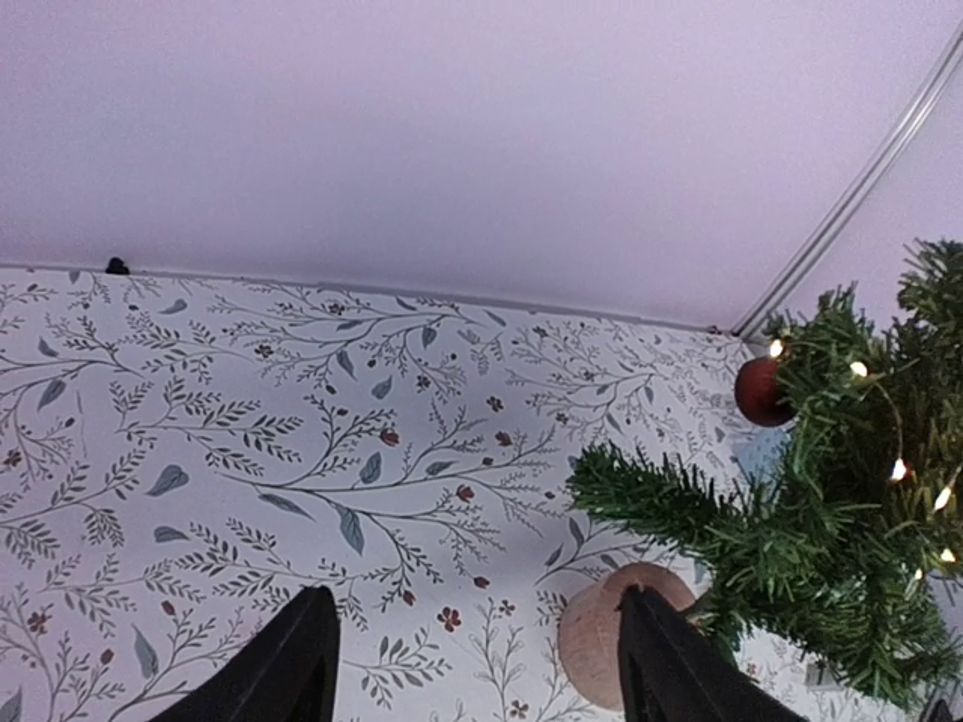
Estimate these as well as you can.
> Give the coordinates of the tree relative to where the fingertips meet when the gripper is closed, in mm, camera axes x forward, y right, z down.
[81, 174, 40]
> How far and in which direction is the red bauble from the gripper's fingertips? Give it as x, y, z in mm using camera axes x forward, y right, z down.
[192, 176, -24]
